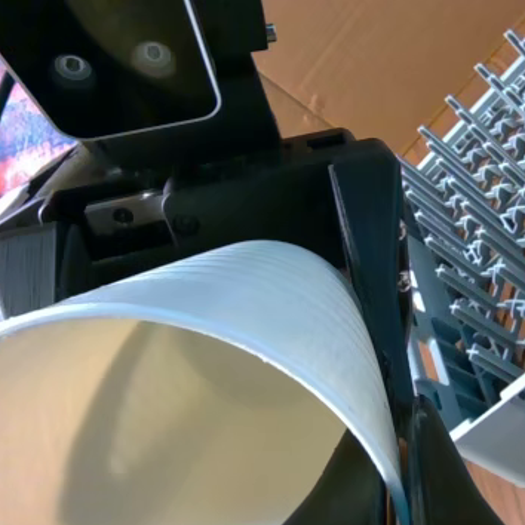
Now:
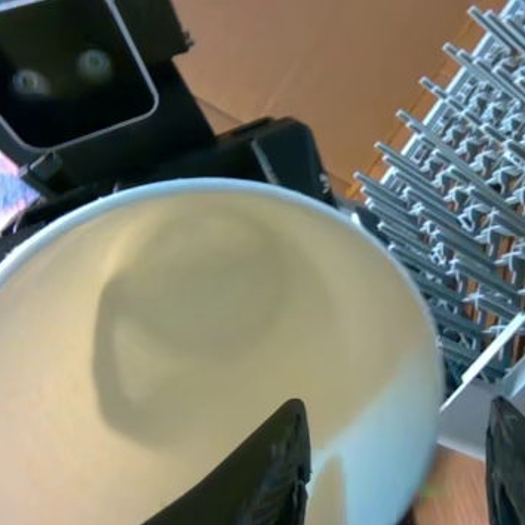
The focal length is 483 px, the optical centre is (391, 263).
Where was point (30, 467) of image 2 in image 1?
on the gripper
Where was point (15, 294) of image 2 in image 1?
moved
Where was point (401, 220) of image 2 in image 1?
[436, 210]
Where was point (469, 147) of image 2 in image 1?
[518, 143]
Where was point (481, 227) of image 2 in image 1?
[524, 230]
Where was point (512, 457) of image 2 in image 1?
on the gripper
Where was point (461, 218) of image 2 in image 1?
[503, 218]
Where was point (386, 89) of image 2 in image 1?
[434, 71]
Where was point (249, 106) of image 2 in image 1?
[290, 71]
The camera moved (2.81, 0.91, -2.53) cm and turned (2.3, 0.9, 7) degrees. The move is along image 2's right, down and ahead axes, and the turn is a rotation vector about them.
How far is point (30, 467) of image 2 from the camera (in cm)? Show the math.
Same point in image 1: it moves with the camera, so can't triangulate
Estimated depth ≈ 9.7 cm
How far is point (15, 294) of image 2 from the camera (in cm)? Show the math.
Same point in image 1: it moved, so can't triangulate
Estimated depth ≈ 8.6 cm
